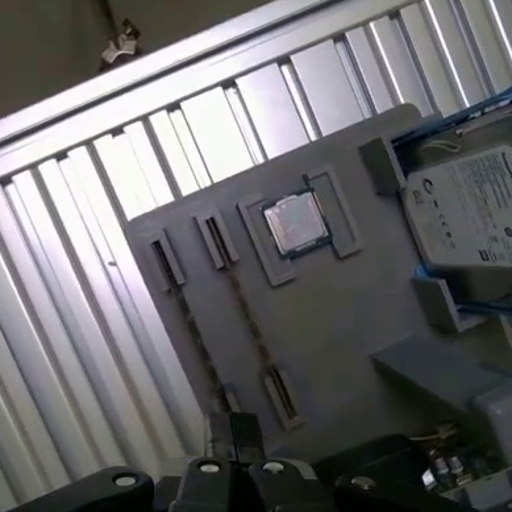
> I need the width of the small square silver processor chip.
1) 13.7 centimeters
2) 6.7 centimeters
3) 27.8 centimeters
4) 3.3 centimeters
4) 3.3 centimeters
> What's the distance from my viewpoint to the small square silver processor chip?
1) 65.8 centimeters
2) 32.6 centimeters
2) 32.6 centimeters
